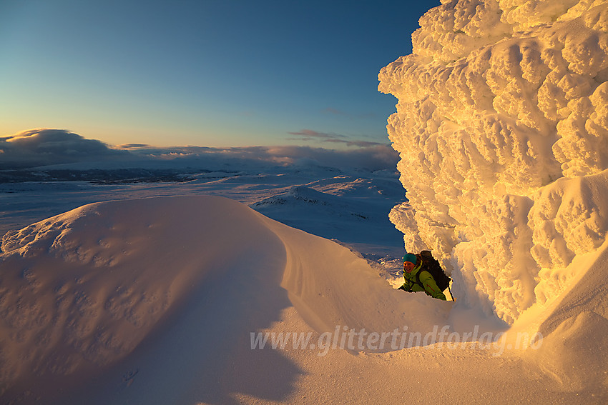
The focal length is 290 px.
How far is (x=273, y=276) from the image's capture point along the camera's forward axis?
326cm

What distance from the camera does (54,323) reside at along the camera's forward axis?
2332 mm

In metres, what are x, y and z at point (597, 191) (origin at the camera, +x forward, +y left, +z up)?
(2.17, -2.20, 0.09)

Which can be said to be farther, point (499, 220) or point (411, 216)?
point (411, 216)

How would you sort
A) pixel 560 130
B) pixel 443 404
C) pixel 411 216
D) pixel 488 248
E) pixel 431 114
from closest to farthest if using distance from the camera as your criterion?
pixel 443 404
pixel 560 130
pixel 488 248
pixel 431 114
pixel 411 216

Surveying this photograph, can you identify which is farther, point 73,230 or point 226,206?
point 226,206

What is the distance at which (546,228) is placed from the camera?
239cm

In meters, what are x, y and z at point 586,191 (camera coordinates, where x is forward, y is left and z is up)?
(2.19, -2.14, 0.09)

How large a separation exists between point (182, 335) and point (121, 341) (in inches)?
20.1

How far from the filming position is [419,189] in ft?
14.1

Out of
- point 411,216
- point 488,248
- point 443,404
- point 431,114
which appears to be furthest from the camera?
point 411,216

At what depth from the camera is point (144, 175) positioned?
6053 centimetres

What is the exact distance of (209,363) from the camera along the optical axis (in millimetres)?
2188

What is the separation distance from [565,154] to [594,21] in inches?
39.9

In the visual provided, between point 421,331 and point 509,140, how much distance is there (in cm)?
213

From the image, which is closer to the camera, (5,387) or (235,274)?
(5,387)

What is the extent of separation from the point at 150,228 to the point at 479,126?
3621mm

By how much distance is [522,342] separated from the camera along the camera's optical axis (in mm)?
2098

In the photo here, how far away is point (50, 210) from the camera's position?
14.1 metres

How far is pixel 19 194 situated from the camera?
59.4ft

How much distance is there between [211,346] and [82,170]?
242 ft

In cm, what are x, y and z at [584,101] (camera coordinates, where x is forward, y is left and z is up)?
(230, -224, 81)

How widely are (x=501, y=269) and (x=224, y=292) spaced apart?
8.98 ft
